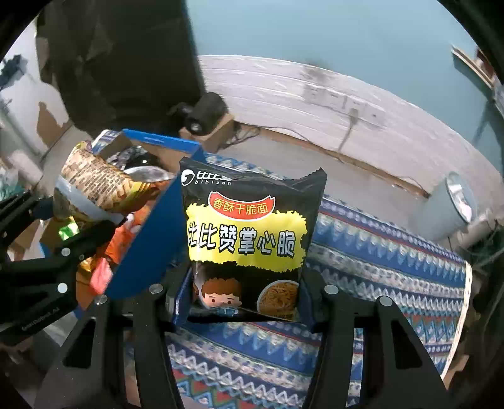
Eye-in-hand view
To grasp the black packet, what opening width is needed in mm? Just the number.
60
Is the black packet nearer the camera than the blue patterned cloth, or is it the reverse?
black packet
